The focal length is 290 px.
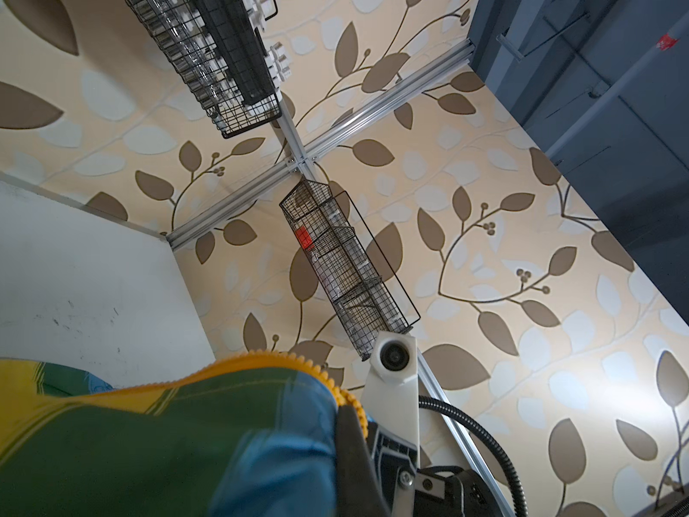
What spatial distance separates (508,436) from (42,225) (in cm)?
92.6

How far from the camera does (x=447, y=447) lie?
0.635 m

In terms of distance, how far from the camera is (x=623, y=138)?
233.8cm

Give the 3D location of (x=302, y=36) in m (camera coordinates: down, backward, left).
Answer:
(-0.374, -0.518, 0.077)

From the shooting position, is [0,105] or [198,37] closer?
[198,37]

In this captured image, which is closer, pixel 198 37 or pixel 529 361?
pixel 198 37

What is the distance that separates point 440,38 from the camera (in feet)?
2.381

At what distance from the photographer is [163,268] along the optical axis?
65.2cm

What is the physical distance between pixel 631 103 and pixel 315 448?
3.211m

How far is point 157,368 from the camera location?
489 mm

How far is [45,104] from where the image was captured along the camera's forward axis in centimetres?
38.9

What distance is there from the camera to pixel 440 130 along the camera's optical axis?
0.779 m

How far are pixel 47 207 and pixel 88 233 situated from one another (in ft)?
0.217

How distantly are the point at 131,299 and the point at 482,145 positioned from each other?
85.5 centimetres

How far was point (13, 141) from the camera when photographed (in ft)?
1.319

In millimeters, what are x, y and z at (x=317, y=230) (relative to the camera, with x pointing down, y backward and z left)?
(-65, -724, 70)

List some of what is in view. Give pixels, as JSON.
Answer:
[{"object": "jacket", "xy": [123, 447]}]

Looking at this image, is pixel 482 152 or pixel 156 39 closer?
pixel 156 39
